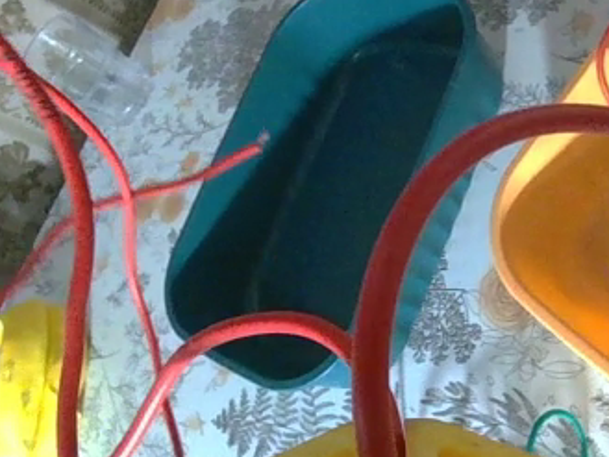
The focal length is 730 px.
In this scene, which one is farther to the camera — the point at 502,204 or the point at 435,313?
the point at 435,313

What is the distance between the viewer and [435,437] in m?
0.084

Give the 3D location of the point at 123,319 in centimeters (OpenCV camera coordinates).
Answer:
(-14.1, 7.0, 59.3)

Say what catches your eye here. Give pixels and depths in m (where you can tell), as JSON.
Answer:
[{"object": "teal bin", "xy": [324, 184], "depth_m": 0.490}, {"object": "red cable", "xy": [589, 117]}]

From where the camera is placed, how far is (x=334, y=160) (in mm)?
492

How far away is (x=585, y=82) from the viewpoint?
0.314 m

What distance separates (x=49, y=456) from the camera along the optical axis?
559 millimetres

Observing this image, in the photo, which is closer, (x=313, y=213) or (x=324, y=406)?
(x=324, y=406)

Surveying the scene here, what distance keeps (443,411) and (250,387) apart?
0.476 feet

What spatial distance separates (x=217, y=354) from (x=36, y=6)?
50.3 centimetres

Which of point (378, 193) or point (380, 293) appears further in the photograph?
point (378, 193)

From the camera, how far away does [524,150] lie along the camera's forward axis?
321mm

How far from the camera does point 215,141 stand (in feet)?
1.954

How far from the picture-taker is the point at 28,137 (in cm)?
78.4

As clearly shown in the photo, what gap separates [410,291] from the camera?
38.8 cm

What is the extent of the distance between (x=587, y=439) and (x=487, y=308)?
0.279 feet

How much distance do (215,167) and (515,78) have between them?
19.6 cm

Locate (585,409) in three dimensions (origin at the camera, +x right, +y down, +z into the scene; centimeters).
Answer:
(13.2, 8.5, 33.2)
